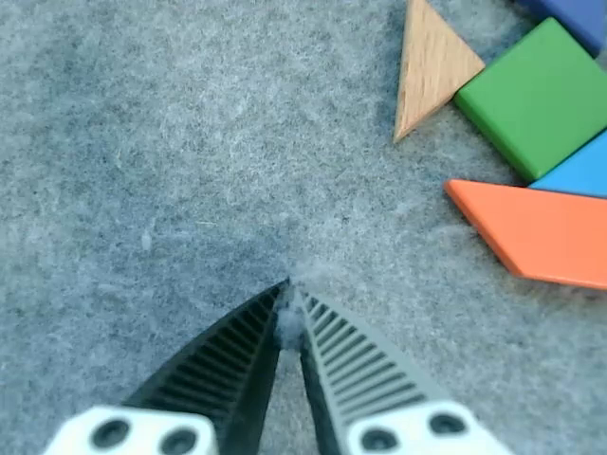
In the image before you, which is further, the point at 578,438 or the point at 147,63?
the point at 147,63

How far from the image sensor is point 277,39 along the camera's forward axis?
142 mm

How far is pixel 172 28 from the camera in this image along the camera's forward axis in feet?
0.480

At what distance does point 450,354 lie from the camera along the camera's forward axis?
0.417 ft

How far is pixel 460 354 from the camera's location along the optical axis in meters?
0.127

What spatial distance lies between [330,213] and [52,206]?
0.094 meters

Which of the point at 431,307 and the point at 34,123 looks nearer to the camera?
the point at 431,307

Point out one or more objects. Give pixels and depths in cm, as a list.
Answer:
- orange parallelogram (541, 232): 11.8 cm

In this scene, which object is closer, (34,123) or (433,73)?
(433,73)

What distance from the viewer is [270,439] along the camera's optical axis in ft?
0.427

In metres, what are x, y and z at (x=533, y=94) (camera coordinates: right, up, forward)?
(0.066, 0.039, 0.123)

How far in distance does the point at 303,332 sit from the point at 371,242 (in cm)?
3.8

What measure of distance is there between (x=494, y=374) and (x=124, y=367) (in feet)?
0.372

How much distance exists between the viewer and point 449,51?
0.127 m

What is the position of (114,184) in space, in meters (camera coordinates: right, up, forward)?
(-0.063, 0.015, 0.144)

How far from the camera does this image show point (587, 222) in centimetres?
11.7

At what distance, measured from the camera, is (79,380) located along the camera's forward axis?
0.139 m
